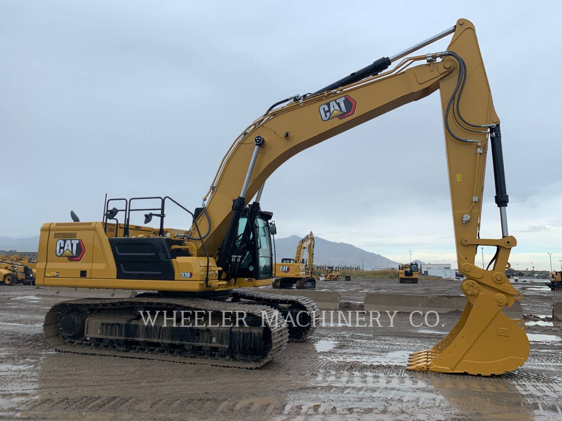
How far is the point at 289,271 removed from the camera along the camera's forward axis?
2580 centimetres

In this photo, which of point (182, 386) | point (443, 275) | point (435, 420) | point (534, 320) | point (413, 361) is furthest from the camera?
point (443, 275)

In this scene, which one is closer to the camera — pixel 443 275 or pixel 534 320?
pixel 534 320

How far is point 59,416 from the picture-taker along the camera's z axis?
186 inches

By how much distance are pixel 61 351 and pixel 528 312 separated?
13988mm

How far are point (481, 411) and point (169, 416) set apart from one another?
3.48 metres

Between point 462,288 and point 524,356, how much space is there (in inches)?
45.9

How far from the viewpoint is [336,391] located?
550cm

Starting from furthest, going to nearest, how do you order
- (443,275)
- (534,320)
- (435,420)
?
(443,275) > (534,320) > (435,420)

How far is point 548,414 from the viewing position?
4.73m

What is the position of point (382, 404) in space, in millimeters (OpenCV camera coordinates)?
(1184, 2270, 5043)

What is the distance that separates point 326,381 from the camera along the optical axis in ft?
19.5

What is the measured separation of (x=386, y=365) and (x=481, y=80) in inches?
187

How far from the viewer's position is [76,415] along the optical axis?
15.6 feet

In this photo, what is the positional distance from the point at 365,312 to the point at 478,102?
8.01 metres

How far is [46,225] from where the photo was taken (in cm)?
830

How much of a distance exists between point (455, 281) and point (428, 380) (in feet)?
165

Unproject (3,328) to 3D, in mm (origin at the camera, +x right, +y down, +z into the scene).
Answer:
(-6530, 2789, 10156)

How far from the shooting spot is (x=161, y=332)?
7414 millimetres

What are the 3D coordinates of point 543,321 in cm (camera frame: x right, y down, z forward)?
(739, 313, 1216)

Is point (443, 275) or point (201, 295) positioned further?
point (443, 275)

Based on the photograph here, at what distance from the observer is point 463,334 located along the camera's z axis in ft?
20.3
